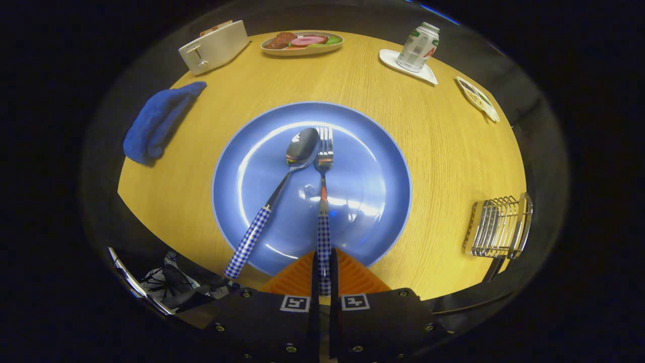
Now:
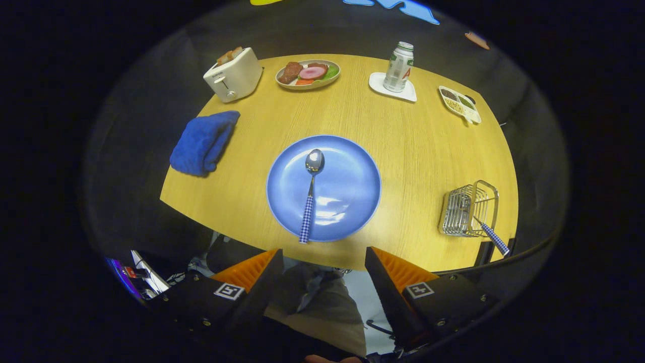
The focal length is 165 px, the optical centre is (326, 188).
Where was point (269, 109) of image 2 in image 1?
[244, 76]
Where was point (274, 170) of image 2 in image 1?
[230, 153]
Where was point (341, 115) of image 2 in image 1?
[342, 83]
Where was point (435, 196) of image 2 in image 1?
[465, 206]
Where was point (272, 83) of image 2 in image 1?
[255, 51]
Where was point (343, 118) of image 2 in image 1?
[345, 87]
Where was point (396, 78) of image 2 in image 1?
[416, 55]
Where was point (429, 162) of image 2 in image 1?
[458, 159]
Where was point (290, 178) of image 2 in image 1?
[254, 170]
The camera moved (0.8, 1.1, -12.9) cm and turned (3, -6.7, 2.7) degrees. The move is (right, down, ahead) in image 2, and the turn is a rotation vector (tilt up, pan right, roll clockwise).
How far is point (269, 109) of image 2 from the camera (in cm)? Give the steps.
Match in image 1: (244, 76)
Lens distortion: too large to triangulate
Depth by eye ≈ 37.4 cm
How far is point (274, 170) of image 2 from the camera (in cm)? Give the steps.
Match in image 1: (230, 153)
Lens distortion: too large to triangulate
Depth by eye ≈ 29.6 cm
